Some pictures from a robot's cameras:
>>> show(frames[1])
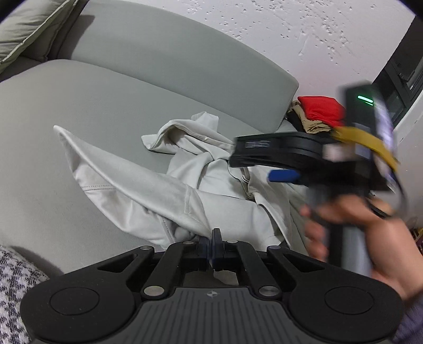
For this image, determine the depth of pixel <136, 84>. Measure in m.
Roughly 0.436 m
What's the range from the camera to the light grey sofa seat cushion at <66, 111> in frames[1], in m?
Roughly 0.254 m
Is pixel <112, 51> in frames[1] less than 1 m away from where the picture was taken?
Yes
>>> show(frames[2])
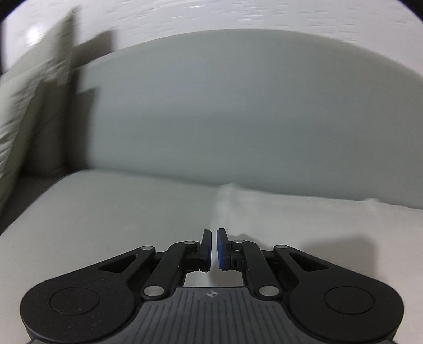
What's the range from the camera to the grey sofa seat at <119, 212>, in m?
Roughly 0.244 m
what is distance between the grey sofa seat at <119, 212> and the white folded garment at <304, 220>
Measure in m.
Roughly 0.237 m
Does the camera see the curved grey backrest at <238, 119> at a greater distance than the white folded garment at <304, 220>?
Yes
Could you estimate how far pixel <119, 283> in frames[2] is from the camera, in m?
Roughly 0.061 m
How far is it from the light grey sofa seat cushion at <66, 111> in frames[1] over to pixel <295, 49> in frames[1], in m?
Roughly 0.761 m
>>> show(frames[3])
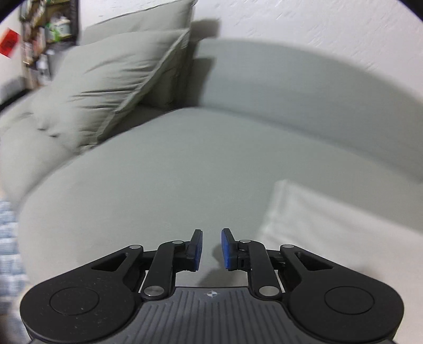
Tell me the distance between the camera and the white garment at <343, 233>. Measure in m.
Roughly 0.224 m
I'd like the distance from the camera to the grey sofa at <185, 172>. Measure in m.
Roughly 0.324 m
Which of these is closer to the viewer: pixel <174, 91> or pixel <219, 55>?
Pixel <219, 55>
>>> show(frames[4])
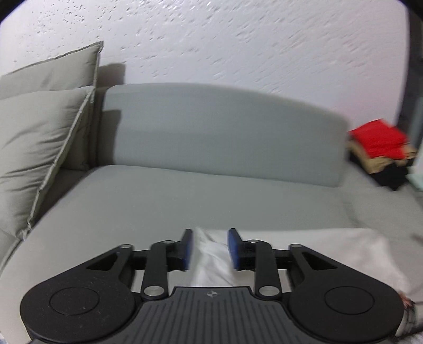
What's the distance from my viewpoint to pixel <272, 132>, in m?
Roughly 0.552 m
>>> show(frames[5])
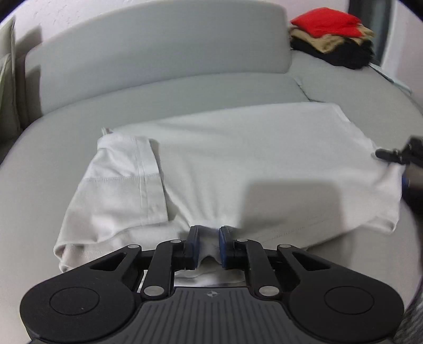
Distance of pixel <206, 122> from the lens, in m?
Roughly 0.283 m
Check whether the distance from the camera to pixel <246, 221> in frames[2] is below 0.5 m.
Yes
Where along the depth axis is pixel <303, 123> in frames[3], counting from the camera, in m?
Roughly 0.488 m
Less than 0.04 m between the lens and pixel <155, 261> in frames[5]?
No
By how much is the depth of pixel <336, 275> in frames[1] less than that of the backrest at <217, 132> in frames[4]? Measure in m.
0.497 m
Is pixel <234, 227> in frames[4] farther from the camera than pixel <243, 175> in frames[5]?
Yes
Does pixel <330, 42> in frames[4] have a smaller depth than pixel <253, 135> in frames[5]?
No
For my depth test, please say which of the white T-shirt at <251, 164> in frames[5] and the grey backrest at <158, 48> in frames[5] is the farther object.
The grey backrest
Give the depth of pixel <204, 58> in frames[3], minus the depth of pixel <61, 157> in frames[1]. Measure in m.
0.361 m
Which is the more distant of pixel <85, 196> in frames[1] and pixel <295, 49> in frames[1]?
Pixel <295, 49> in frames[1]
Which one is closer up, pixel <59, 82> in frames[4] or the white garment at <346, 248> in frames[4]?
The white garment at <346, 248> in frames[4]
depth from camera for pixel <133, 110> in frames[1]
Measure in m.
Roughly 0.342 m
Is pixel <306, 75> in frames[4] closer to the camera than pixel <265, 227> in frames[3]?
No
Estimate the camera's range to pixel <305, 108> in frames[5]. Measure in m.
Roughly 0.318 m
